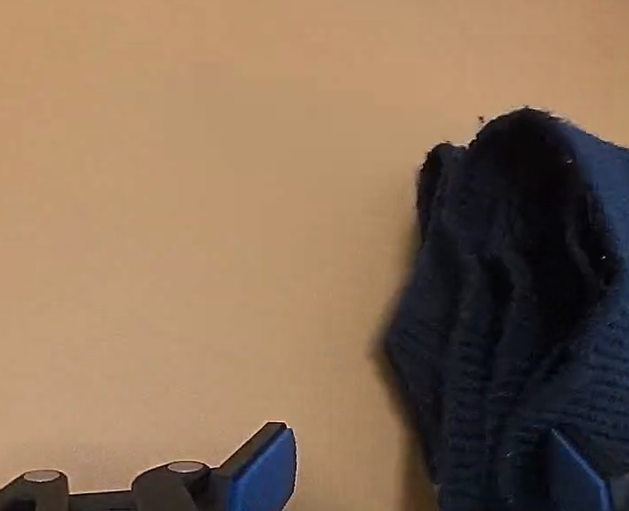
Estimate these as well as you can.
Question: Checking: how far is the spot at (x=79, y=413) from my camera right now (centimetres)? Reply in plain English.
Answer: The z-distance from the camera to the spot at (x=79, y=413) is 16 cm.

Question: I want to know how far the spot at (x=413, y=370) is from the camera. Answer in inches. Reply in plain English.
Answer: The spot at (x=413, y=370) has a depth from the camera of 7 in.

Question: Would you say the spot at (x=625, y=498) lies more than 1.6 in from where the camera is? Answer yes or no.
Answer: yes

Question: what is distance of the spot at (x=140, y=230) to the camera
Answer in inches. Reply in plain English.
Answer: Seen from the camera, the spot at (x=140, y=230) lies at a depth of 8 in.

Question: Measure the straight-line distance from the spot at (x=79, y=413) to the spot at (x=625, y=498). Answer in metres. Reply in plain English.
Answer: The spot at (x=625, y=498) lies at a distance from the spot at (x=79, y=413) of about 0.13 m.

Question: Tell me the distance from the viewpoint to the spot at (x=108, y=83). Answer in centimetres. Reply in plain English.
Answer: Along the camera's viewing axis, the spot at (x=108, y=83) is 22 cm out.

